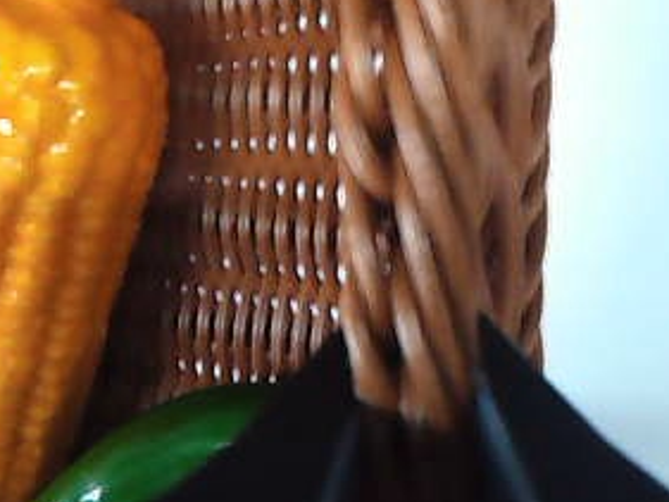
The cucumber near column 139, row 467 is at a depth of 192 millimeters.
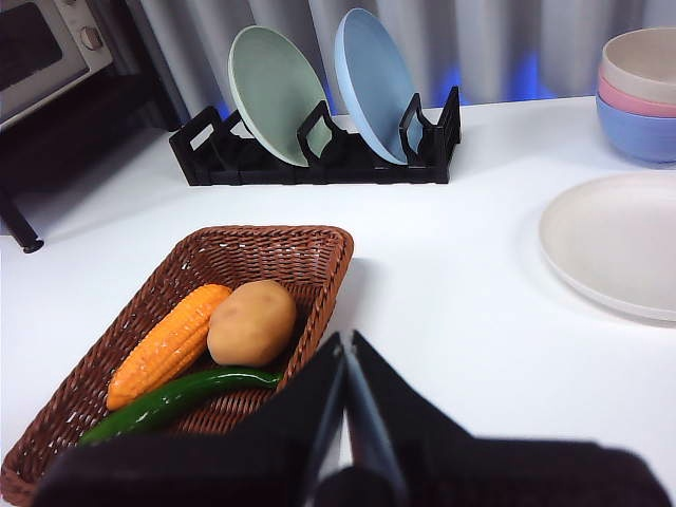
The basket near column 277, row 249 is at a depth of 487 millimeters.
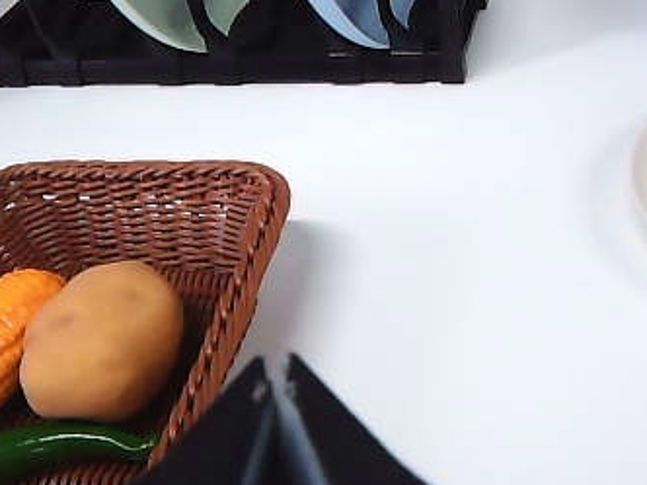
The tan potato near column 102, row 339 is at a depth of 377 millimeters.
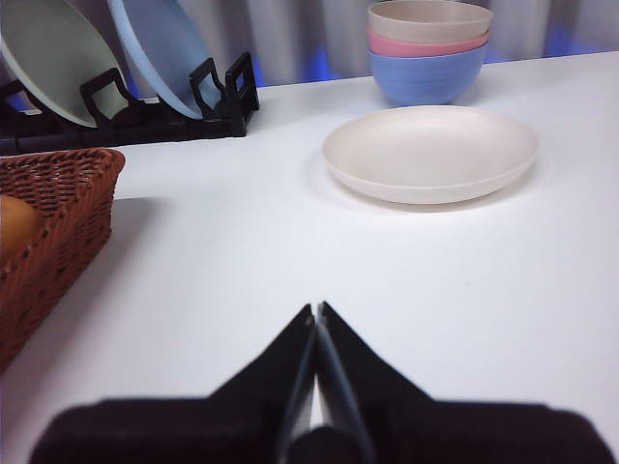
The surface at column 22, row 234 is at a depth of 294 millimeters.
